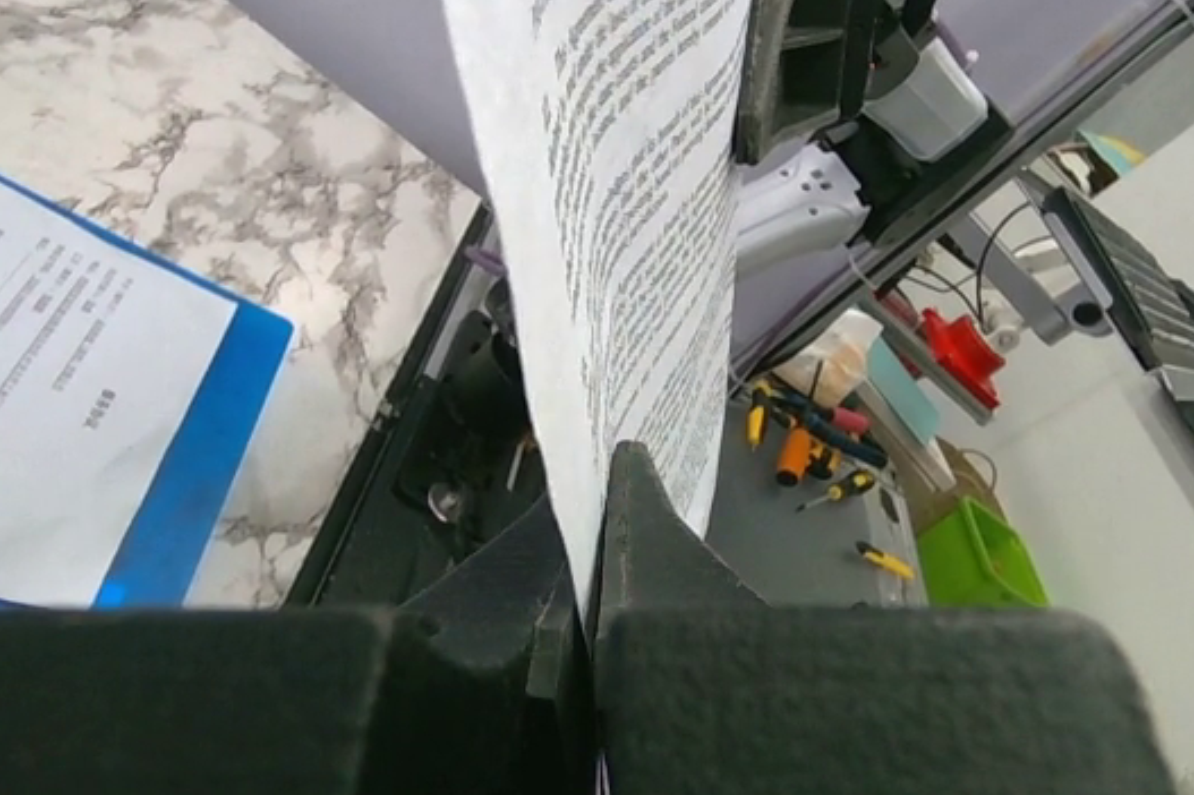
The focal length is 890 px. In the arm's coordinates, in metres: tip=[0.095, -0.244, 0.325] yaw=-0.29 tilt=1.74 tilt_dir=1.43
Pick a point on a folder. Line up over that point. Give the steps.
Folder: pixel (202, 449)
Where the gripper would land: below the picture
Error right in the picture ~ -0.031 m
Error up in the picture ~ 0.223 m
Picture right, in the arm's axes = (cos(yaw), sin(yaw)) = (cos(-0.29), sin(-0.29)) = (0.958, -0.286)
Picture up, in the arm's axes = (-sin(yaw), cos(yaw)) = (0.286, 0.958)
Move = error right * picture right + error up * picture up = -0.031 * (0.958, -0.286) + 0.223 * (0.286, 0.958) = (0.034, 0.222) m
Goal = tip + move = (0.095, -0.244) + (0.034, 0.222) = (0.129, -0.022) m
Length of the move = sqrt(0.034**2 + 0.222**2) = 0.225 m
Lined up before the move (within 0.02 m)? 0.225 >= 0.02, so no
